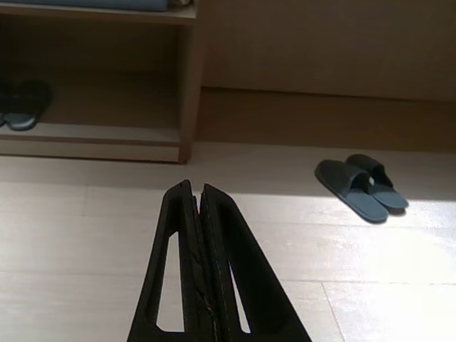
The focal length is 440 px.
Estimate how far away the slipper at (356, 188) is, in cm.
130.4
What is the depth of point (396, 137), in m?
1.566
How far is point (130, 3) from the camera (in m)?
1.060
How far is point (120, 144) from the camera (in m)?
1.288
